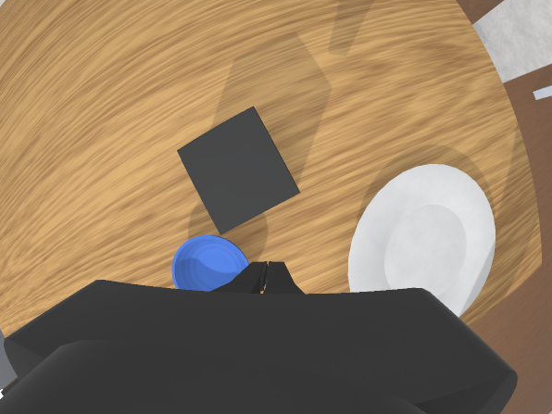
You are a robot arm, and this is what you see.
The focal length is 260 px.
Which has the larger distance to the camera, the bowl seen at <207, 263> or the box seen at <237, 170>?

bowl

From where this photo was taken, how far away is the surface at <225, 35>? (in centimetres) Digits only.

23.4

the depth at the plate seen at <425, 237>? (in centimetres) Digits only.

24.5

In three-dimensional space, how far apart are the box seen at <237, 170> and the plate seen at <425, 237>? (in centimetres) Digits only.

20.9

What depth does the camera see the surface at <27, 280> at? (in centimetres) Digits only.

27.0

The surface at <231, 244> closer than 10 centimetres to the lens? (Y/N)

N

